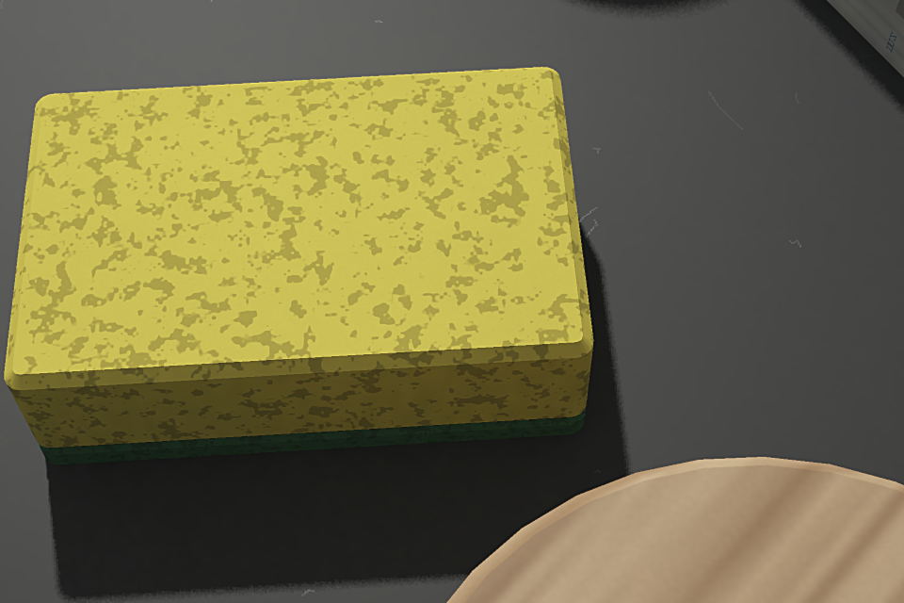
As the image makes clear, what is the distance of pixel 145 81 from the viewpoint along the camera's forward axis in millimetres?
344

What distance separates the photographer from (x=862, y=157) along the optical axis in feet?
1.078

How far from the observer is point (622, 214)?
32.2 cm

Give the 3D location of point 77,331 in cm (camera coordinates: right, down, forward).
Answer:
(-6.6, 0.5, 27.1)

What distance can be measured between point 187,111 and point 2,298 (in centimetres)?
5.6

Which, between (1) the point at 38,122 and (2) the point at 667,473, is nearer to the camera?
(2) the point at 667,473

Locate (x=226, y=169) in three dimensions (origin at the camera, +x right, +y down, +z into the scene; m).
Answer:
(-0.043, -0.025, 0.290)

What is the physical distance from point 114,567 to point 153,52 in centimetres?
12.6

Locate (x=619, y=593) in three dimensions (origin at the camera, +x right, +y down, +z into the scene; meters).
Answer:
(0.017, 0.030, 0.157)

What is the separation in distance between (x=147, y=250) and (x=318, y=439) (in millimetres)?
47

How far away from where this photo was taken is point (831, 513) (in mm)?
161

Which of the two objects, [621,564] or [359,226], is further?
[359,226]

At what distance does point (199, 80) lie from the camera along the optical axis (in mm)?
344

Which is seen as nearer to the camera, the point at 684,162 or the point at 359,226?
the point at 359,226

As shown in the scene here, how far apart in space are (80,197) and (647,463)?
0.386 ft

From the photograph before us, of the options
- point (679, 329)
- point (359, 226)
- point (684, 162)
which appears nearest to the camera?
point (359, 226)

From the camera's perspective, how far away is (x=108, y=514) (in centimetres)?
28.6

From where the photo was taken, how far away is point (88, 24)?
353 mm

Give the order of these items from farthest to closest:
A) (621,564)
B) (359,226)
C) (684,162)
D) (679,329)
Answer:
(684,162)
(679,329)
(359,226)
(621,564)

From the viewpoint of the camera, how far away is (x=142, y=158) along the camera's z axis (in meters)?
0.291

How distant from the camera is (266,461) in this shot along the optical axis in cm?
29.2

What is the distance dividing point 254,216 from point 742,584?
0.492 feet
